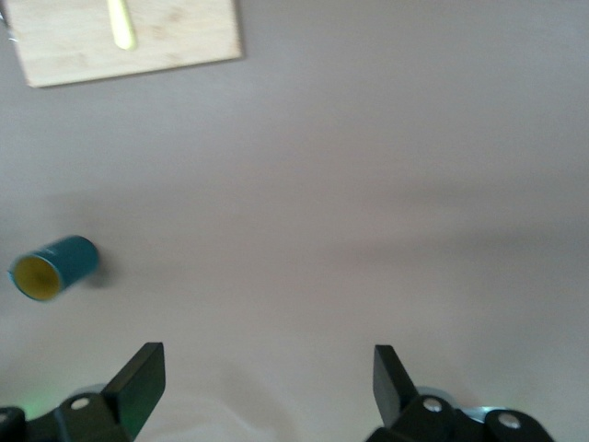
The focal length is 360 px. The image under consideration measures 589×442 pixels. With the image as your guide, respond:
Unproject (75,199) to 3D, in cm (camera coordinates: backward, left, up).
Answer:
(-60.7, 37.9, 4.0)

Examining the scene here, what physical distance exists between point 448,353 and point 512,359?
0.11 meters

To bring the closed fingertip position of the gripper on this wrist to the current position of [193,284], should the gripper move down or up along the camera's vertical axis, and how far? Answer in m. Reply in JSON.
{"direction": "down", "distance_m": 0.051}

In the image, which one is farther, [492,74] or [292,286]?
[292,286]

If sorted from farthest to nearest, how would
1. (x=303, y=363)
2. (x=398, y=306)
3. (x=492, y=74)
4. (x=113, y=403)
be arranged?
1. (x=303, y=363)
2. (x=398, y=306)
3. (x=492, y=74)
4. (x=113, y=403)

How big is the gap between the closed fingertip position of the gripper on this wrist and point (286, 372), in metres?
0.55

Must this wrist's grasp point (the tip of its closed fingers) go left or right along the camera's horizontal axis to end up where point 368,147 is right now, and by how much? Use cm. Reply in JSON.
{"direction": "right", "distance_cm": 11.8}

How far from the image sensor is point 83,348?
70.1cm

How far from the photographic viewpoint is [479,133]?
0.51m

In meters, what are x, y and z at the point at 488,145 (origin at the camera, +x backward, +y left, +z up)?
(-0.513, -0.278, 0.111)

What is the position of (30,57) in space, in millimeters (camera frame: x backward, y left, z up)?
(-535, 403, 250)

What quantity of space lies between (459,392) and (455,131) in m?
0.47

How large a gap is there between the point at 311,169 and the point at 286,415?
48.8 centimetres

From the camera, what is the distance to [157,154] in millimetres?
568

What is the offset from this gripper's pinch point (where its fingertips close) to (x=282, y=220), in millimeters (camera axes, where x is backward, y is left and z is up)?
(-416, 12, 63)

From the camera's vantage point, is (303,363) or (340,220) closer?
(340,220)

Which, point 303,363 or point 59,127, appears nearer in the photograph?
point 59,127

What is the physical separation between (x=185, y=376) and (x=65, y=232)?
1.146ft

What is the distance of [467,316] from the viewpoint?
59.6 cm

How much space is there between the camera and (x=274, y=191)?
56.7 centimetres

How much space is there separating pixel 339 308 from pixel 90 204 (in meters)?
0.46

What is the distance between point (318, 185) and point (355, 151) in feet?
0.25

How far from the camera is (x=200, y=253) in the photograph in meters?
0.61

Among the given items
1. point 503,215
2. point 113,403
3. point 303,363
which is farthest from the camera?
point 303,363

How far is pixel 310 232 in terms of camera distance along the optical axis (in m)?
0.58

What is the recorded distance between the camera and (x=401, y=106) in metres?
0.51

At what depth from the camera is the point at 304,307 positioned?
2.046 feet
